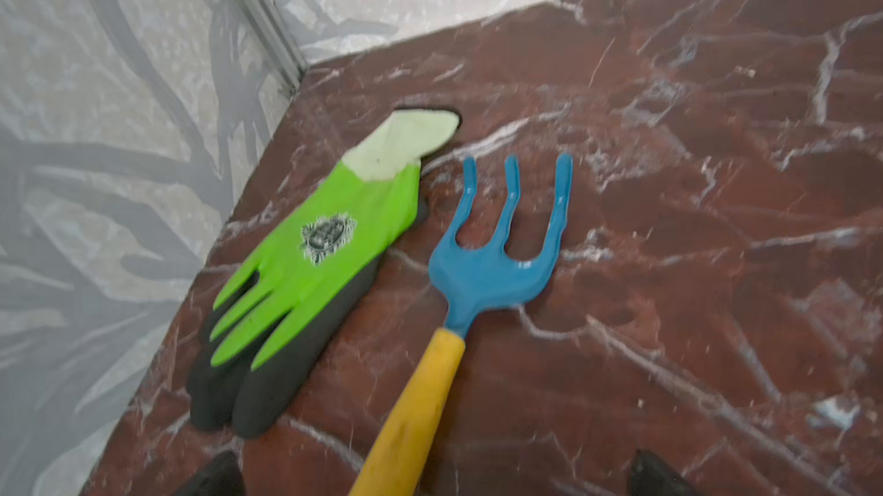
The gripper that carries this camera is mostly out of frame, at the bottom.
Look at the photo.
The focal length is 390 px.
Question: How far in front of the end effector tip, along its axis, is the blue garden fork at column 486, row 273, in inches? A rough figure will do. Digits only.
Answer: 5

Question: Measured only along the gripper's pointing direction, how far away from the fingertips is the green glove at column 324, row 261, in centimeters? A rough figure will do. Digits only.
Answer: 16

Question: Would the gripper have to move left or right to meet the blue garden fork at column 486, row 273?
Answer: right

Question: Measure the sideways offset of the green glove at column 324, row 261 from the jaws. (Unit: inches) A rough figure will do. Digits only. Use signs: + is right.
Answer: -3

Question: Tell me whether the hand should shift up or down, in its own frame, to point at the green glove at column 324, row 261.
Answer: down

